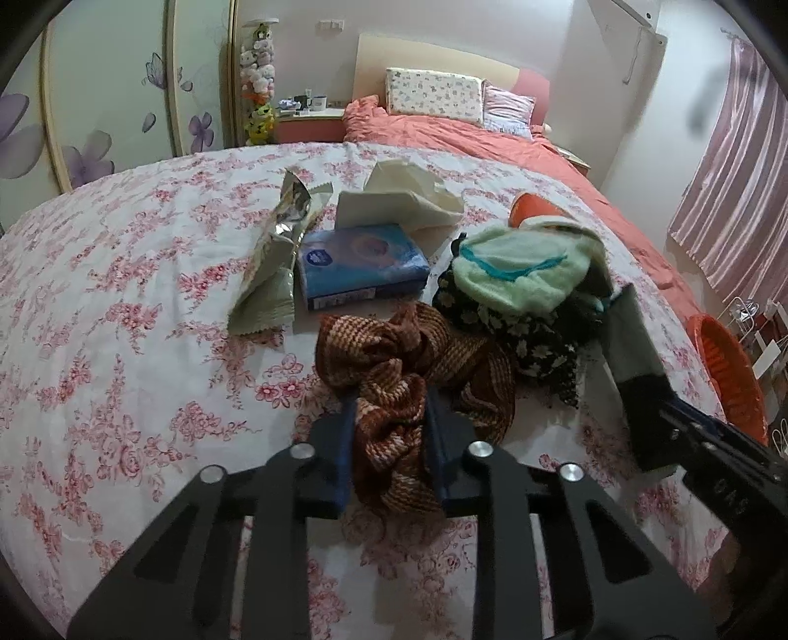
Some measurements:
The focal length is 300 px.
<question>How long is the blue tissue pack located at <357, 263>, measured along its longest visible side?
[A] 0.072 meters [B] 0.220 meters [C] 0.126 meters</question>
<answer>A</answer>
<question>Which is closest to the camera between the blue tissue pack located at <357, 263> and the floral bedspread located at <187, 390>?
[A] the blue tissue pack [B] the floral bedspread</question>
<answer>B</answer>
